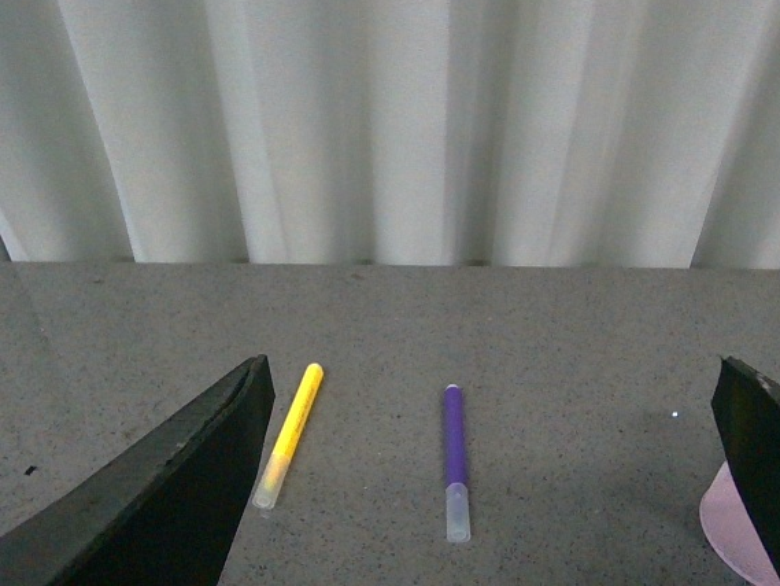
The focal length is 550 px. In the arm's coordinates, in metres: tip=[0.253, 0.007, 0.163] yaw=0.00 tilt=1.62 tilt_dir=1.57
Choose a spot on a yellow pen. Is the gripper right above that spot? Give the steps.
Yellow pen: pixel (288, 441)
Where the gripper would land: below the image
Offset right in the image ~ -0.113 m
Offset up in the image ~ 0.220 m
Image right, in the arm's axes = (cos(yaw), sin(yaw)) = (cos(0.00), sin(0.00)) = (1.000, 0.000)
Image up, in the arm's axes = (-sin(yaw), cos(yaw)) = (0.000, 1.000)
Move = offset right * image right + offset up * image up = -0.113 * (1.000, 0.000) + 0.220 * (0.000, 1.000) = (-0.113, 0.220) m
Goal = tip + move = (0.253, 0.007) + (-0.113, 0.220) = (0.140, 0.227) m
Length of the move = sqrt((-0.113)**2 + 0.220**2) = 0.247 m
Lined up (within 0.02 m)? 0.247 >= 0.02, so no
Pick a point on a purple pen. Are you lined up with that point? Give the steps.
Purple pen: pixel (455, 445)
Where the gripper would land: below the image
Offset right in the image ~ 0.012 m
Offset up in the image ~ 0.222 m
Image right, in the arm's axes = (cos(yaw), sin(yaw)) = (cos(0.00), sin(0.00)) = (1.000, 0.000)
Image up, in the arm's axes = (-sin(yaw), cos(yaw)) = (0.000, 1.000)
Move = offset right * image right + offset up * image up = 0.012 * (1.000, 0.000) + 0.222 * (0.000, 1.000) = (0.012, 0.222) m
Goal = tip + move = (0.253, 0.007) + (0.012, 0.222) = (0.265, 0.229) m
Length of the move = sqrt(0.012**2 + 0.222**2) = 0.222 m
Lined up (within 0.02 m)? 0.222 >= 0.02, so no
